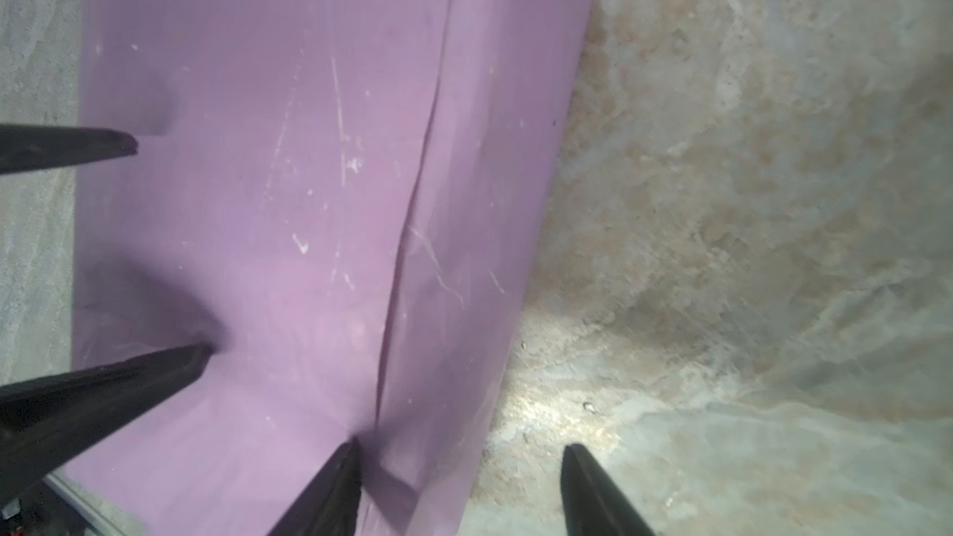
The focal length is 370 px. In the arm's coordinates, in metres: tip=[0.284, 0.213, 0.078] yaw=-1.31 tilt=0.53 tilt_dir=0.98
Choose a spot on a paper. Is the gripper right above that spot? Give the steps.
Paper: at (333, 74)
Where the gripper would land: (514, 369)
Gap right in the image ≈ -0.023 m
Gap up in the image ≈ 0.088 m
Image right, in the arm's axes = (cos(yaw), sin(yaw)) = (cos(-1.31), sin(-1.31)) = (0.258, -0.966)
Image up, in the arm's axes = (-sin(yaw), cos(yaw)) = (0.966, 0.258)
Move = gap right × image right + gap up × image up = -0.023 × (0.258, -0.966) + 0.088 × (0.966, 0.258) = (0.079, 0.045) m
New position = tip + move = (0.284, 0.213) + (0.079, 0.045) = (0.363, 0.258) m
Distance to move = √(0.079² + 0.045²) = 0.091 m
Lined up (within 0.02 m)? 0.091 ≥ 0.02, so no
